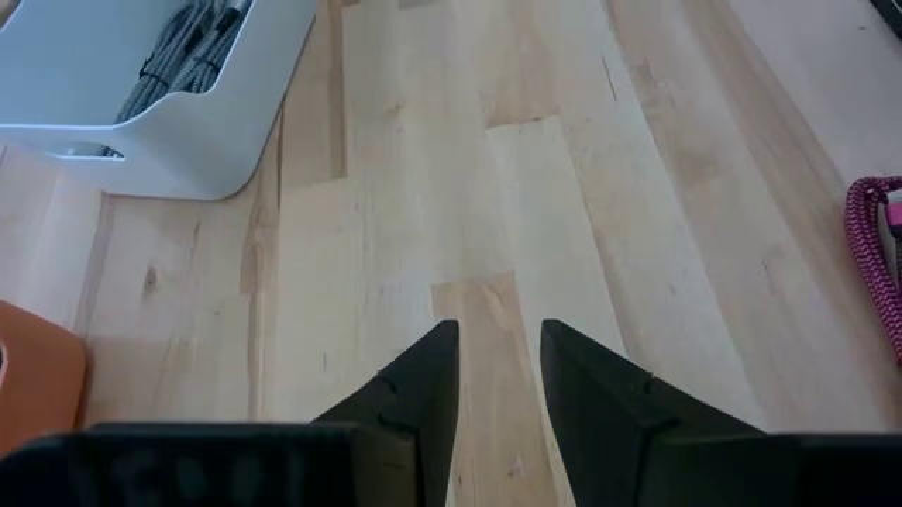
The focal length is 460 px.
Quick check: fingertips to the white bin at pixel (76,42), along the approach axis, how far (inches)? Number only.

9.0

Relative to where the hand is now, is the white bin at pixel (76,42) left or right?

left

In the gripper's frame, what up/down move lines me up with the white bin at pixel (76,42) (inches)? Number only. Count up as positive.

3.4

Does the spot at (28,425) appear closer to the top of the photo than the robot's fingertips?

no

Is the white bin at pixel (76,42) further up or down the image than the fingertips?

up

